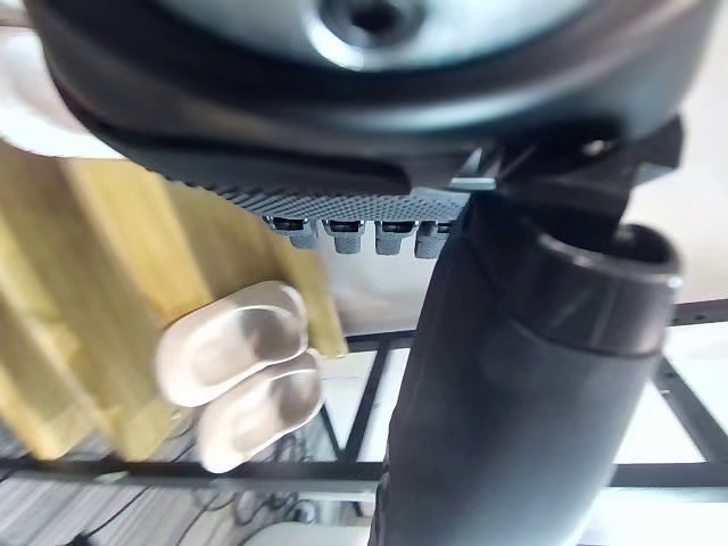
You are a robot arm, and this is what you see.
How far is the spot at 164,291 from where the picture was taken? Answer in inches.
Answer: 13.8 inches.
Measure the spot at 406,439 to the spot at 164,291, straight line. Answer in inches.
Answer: 14.5 inches.
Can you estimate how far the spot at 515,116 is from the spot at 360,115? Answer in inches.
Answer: 0.7 inches.
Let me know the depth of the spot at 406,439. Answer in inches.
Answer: 2.4 inches.
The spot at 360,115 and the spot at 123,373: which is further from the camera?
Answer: The spot at 123,373.
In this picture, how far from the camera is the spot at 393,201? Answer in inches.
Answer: 2.5 inches.
